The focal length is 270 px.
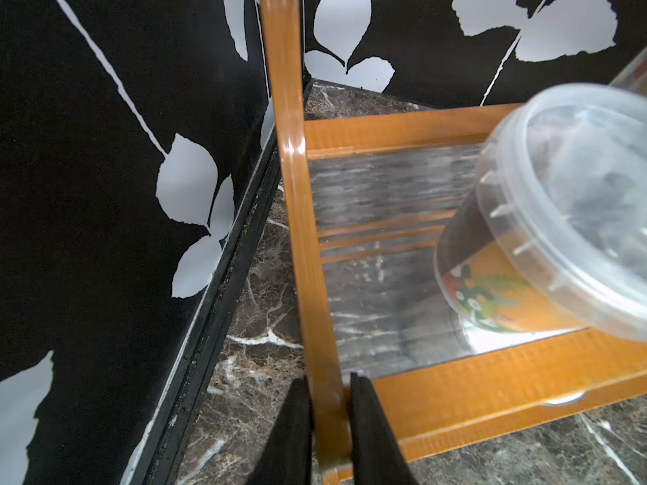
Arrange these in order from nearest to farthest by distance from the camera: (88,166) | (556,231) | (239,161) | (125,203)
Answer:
(556,231) → (88,166) → (125,203) → (239,161)

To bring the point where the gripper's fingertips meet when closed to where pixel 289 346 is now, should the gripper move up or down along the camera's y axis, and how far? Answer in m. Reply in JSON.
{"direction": "down", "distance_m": 0.041}

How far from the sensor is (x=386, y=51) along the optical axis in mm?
374

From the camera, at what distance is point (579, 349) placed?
11.0 centimetres

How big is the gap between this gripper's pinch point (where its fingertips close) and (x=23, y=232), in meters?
0.155

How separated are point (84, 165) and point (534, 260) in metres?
0.205

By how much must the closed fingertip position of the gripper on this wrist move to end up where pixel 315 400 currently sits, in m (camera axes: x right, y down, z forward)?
(-0.006, -0.004, -0.013)

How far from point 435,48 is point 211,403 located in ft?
1.510

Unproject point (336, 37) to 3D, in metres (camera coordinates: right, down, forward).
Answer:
(0.019, -0.269, 0.374)

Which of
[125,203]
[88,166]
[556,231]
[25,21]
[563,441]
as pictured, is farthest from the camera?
[563,441]

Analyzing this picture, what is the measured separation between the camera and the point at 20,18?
11.1cm

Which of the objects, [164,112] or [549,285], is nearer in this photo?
[549,285]

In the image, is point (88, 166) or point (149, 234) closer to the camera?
point (88, 166)

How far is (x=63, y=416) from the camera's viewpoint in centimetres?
17.3

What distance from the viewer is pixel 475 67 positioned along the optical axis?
362mm

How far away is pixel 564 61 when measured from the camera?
33.3 centimetres

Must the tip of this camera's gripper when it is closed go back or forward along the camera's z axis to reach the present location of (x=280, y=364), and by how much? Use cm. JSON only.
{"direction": "forward", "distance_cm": 15.0}

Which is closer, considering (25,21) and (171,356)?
(25,21)

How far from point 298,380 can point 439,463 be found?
0.209 m

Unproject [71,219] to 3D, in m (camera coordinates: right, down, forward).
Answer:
(-0.135, -0.012, 0.151)

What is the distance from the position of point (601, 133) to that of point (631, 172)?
1.4 cm

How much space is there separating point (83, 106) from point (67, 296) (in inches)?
3.82

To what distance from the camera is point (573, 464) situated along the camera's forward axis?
0.730 feet

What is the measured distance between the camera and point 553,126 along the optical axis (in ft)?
0.252

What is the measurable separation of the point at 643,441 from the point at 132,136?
0.462m

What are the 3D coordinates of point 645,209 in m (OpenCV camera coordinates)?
(0.088, -0.008, 0.070)

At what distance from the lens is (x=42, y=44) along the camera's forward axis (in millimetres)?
120
